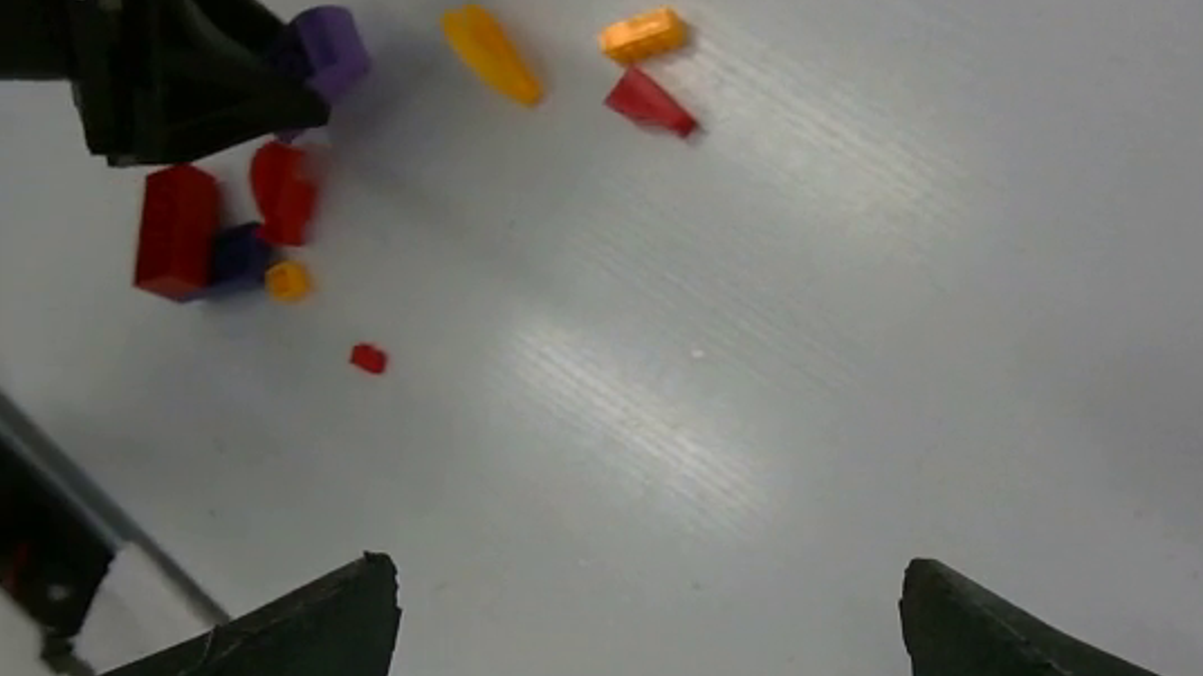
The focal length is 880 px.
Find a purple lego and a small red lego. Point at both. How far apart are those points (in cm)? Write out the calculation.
Purple lego: at (243, 257), depth ≈ 45.3 cm
Small red lego: at (638, 95), depth ≈ 35.8 cm
Difference across the image ≈ 21.3 cm
Depth difference = 45.3 - 35.8 = 9.5 cm
Total distance = √(difference across the image² + depth difference²) = √(21.3² + 9.5²) = 23.3 cm
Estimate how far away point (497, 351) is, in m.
0.413
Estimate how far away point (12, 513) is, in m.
0.543
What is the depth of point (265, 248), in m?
0.455
